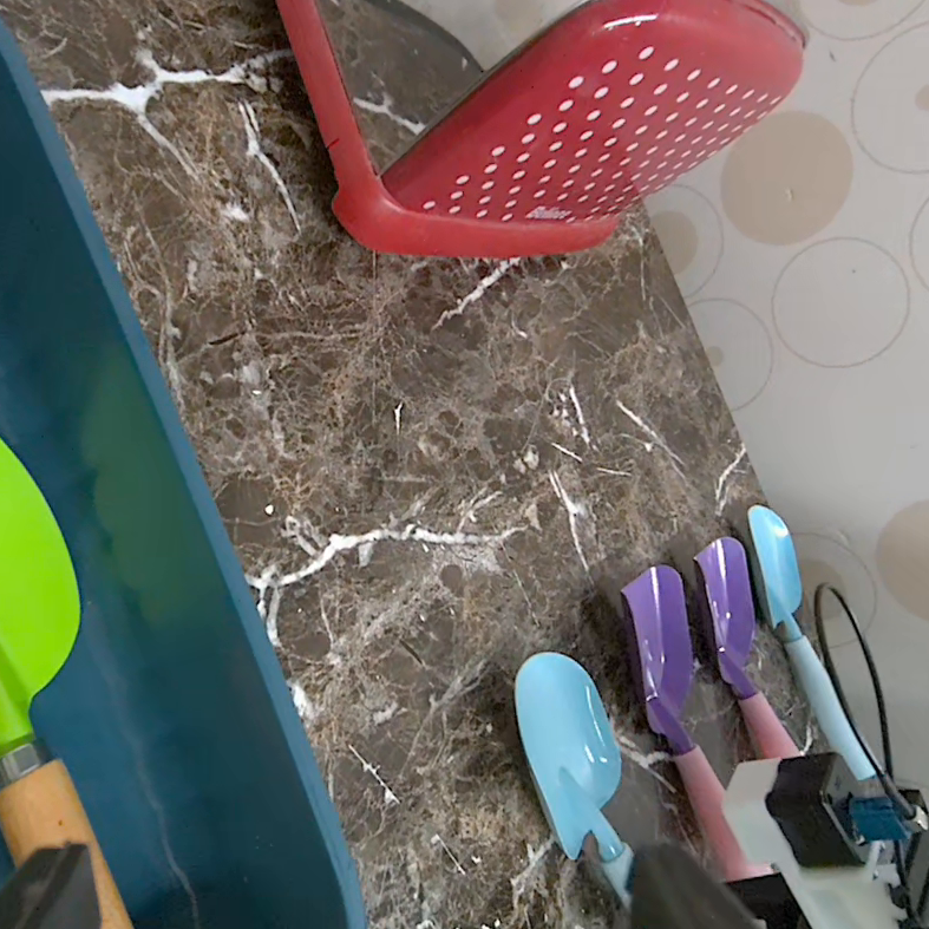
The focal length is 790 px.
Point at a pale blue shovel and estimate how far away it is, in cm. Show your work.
Location: (575, 761)
Opposite edges: (541, 653), (617, 894)
Span in the image = √((617 − 541)² + (894 − 653)²) = 253 px
Real span ≈ 12.5 cm
Depth = focal length × real span / span in the image = 790 × 12.5 / 253 = 39.0 cm
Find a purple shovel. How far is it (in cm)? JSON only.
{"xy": [654, 594], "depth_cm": 49.0}
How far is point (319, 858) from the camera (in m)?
0.239
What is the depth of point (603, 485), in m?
0.532
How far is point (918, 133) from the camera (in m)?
0.631
